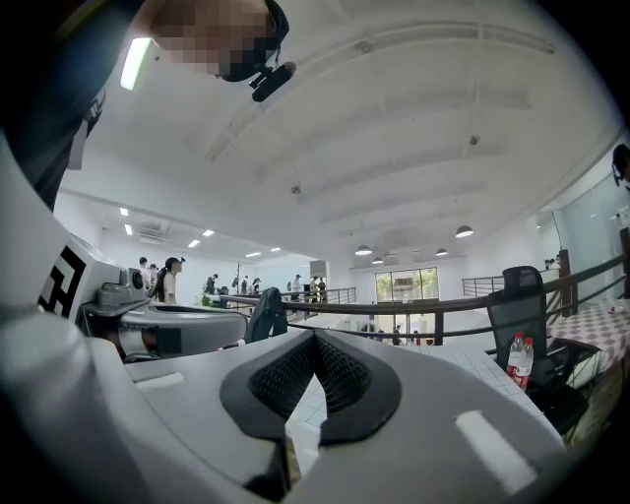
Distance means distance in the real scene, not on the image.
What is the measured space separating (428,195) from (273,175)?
4.01m

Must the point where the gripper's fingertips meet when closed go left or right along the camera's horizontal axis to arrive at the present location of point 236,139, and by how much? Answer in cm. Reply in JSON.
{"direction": "left", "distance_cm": 125.2}

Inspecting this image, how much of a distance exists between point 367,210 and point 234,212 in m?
3.44

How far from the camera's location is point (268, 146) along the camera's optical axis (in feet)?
7.17

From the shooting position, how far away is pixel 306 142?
2.22 meters

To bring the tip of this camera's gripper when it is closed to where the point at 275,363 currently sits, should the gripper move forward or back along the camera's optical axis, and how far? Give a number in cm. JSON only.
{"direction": "back", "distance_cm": 4.5}

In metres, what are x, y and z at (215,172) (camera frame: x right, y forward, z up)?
(-1.828, 2.216, 1.526)

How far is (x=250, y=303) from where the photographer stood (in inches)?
74.21

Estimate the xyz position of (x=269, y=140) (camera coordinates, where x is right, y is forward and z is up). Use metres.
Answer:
(-0.766, 2.069, 1.942)

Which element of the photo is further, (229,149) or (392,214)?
(392,214)

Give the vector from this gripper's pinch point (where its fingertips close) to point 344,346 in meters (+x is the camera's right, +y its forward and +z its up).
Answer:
(0.024, -0.027, 0.000)

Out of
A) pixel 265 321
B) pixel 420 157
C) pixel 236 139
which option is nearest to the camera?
pixel 265 321

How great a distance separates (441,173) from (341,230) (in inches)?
139.96

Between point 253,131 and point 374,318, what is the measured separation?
7694mm

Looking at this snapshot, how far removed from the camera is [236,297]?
2.07 m

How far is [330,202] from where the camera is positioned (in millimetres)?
3950

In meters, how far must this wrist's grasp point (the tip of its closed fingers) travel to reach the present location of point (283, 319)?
1.32

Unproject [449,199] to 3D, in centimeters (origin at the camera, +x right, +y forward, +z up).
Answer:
(380.6, 321.0, 160.5)

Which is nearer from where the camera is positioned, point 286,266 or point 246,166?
point 246,166

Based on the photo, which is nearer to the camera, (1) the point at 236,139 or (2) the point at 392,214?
(1) the point at 236,139

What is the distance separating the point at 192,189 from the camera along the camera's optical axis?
190.7cm

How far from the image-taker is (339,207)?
4189 mm

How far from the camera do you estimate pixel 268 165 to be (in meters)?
2.63

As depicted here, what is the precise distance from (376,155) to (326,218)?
2.47 meters

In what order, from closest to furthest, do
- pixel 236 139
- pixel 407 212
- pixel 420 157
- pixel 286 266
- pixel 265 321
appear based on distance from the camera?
1. pixel 265 321
2. pixel 236 139
3. pixel 420 157
4. pixel 407 212
5. pixel 286 266

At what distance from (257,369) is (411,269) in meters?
6.59

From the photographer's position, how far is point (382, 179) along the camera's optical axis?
3.08 m
